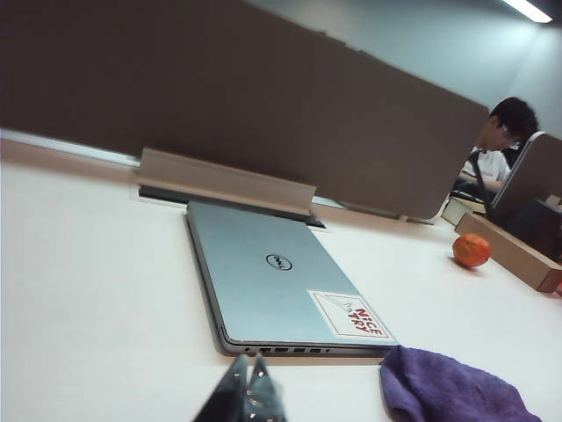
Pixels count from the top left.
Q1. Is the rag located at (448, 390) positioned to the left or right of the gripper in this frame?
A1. Right

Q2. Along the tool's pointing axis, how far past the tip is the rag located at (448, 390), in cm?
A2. 21.4 centimetres

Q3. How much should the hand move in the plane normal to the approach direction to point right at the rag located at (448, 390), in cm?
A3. 17.4 centimetres right, 28.8 centimetres down

